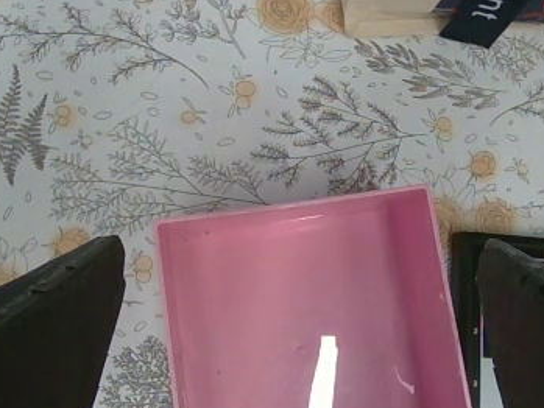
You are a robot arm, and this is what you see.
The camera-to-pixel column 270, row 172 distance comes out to 396 millimetres.
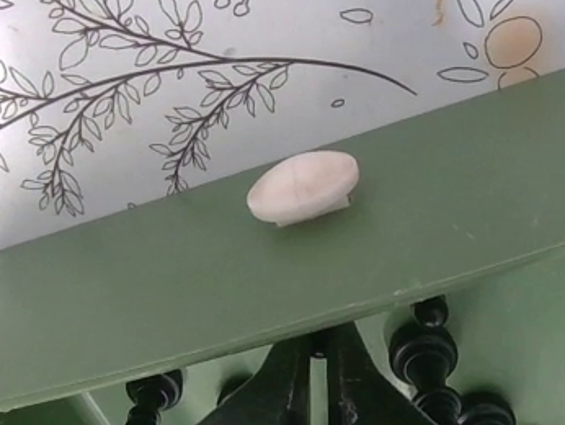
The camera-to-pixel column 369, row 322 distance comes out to 171 millimetres.
